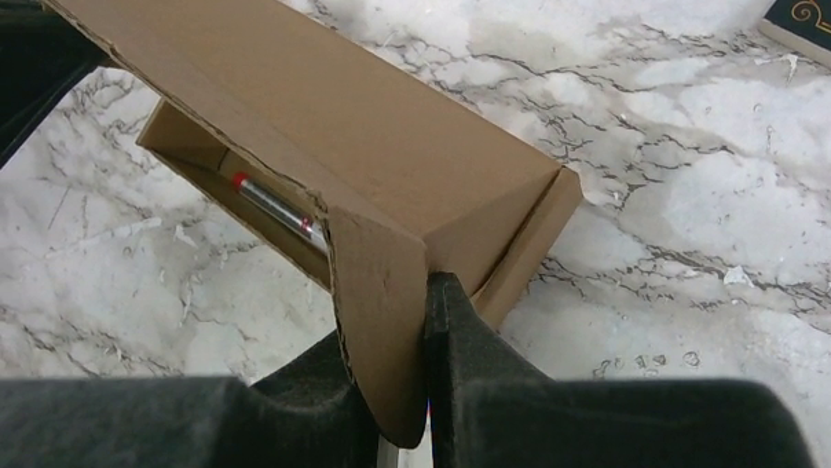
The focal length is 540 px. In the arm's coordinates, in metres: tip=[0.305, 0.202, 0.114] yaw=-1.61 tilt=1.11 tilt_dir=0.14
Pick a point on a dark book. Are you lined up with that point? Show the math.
Dark book: pixel (827, 13)
Going straight down, the gripper lands at: (496, 297)
Error right in the picture ≈ 0.137 m
Error up in the picture ≈ 0.105 m
Picture right, in the arm's axes = (cos(yaw), sin(yaw)) = (cos(-1.61), sin(-1.61)) = (-0.039, -0.999)
Picture up, in the arm's axes = (-sin(yaw), cos(yaw)) = (0.999, -0.039)
Move = error right · picture right + error up · picture up = 0.137 · (-0.039, -0.999) + 0.105 · (0.999, -0.039) = (0.100, -0.141) m
Goal = tip + move = (0.305, 0.202) + (0.100, -0.141) = (0.405, 0.061) m
Length of the move = √(0.100² + (-0.141)²) = 0.173 m
Lined up (within 0.02 m)? 0.173 ≥ 0.02, so no
